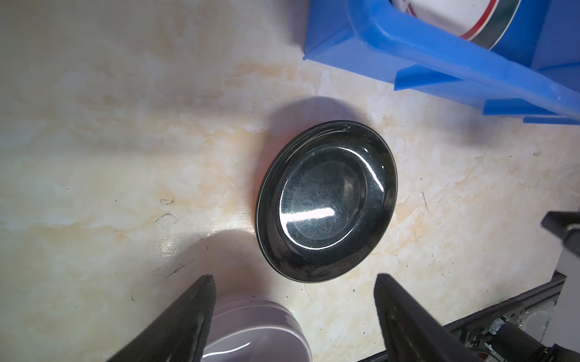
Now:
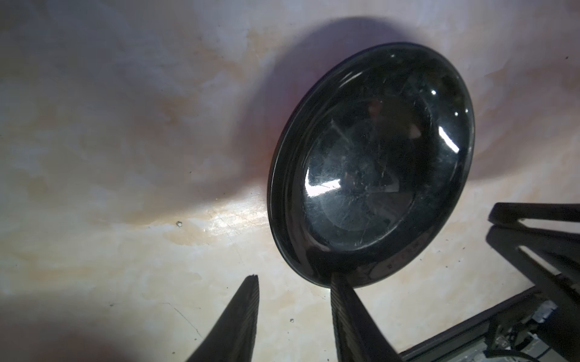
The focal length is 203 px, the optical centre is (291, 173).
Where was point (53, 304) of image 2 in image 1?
[249, 240]
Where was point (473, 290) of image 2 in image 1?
[455, 299]
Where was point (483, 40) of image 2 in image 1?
[474, 138]
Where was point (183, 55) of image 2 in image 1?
[356, 119]
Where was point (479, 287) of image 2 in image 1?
[459, 296]
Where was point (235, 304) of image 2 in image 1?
on the gripper
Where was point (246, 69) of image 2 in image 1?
[377, 131]
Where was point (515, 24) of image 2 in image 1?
[488, 134]
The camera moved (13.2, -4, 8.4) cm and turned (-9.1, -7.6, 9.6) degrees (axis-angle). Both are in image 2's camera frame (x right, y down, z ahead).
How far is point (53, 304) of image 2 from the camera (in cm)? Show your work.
Match in image 1: (249, 240)
Lens distortion: small, but non-square pixels can throw off triangulation
Depth by eye ≈ 11.7 cm
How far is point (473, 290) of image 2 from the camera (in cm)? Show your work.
Match in image 1: (455, 299)
Lens distortion: small, but non-square pixels can throw off triangulation
Depth by eye ≈ 24.9 cm
